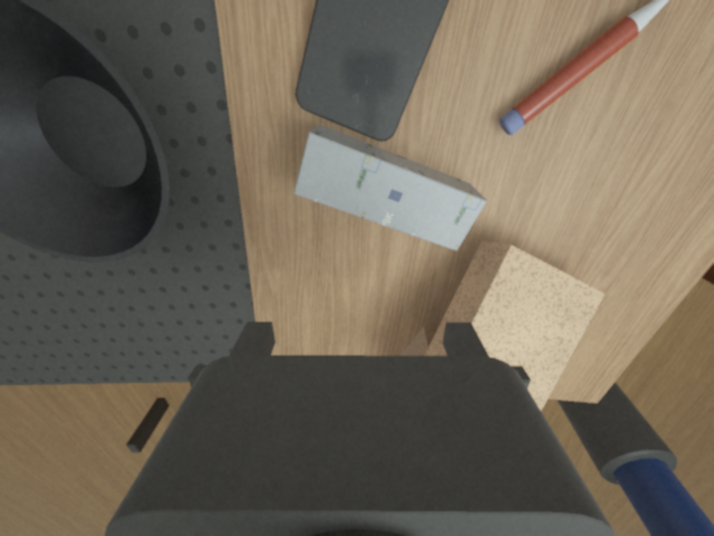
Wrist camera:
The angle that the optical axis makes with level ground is 58°.
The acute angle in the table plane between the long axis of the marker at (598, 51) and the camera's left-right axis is 43°.
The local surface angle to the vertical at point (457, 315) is 0°.
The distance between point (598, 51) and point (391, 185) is 139 mm.
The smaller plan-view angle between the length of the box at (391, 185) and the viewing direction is 74°.
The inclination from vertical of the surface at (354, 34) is 90°.
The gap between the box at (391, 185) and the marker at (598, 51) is 38 mm.
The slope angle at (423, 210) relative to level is 0°.
